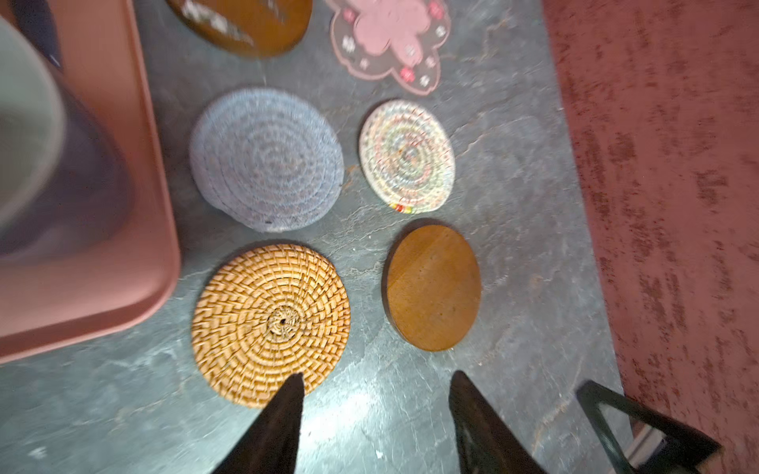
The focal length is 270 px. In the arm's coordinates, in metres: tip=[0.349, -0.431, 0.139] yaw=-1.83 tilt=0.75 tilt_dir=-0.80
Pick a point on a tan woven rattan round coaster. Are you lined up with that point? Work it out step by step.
Tan woven rattan round coaster: at (271, 324)
Spot straight below the gripper: (303, 331)
Offset right in the image ≈ -0.023 m
Offset up in the image ≈ 0.006 m
Image right, in the arm's axes = (cos(yaw), sin(yaw)) = (cos(-1.83), sin(-1.83)) = (-0.256, -0.967)
Image up, in the arm's axes = (-sin(yaw), cos(yaw)) = (0.967, -0.256)
Move = offset right × image right + offset up × image up = -0.023 × (-0.256, -0.967) + 0.006 × (0.967, -0.256) = (0.012, 0.021) m
New position = tip + move = (0.349, -0.431) + (0.012, 0.021) = (0.361, -0.410) m
Distance to move = √(0.012² + 0.021²) = 0.024 m
Lined up (within 0.02 m)? 0.024 ≥ 0.02, so no
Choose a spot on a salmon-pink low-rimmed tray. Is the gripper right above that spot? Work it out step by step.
Salmon-pink low-rimmed tray: at (103, 287)
Spot straight below the gripper: (303, 331)
Offset right in the image ≈ -0.117 m
Offset up in the image ≈ 0.032 m
Image right, in the arm's axes = (cos(yaw), sin(yaw)) = (cos(-1.83), sin(-1.83)) = (-0.256, -0.967)
Image up, in the arm's axes = (-sin(yaw), cos(yaw)) = (0.967, -0.256)
Move = offset right × image right + offset up × image up = -0.117 × (-0.256, -0.967) + 0.032 × (0.967, -0.256) = (0.061, 0.105) m
New position = tip + move = (0.349, -0.431) + (0.061, 0.105) = (0.410, -0.326) m
Distance to move = √(0.061² + 0.105²) = 0.121 m
Lined up (within 0.02 m)? 0.121 ≥ 0.02, so no
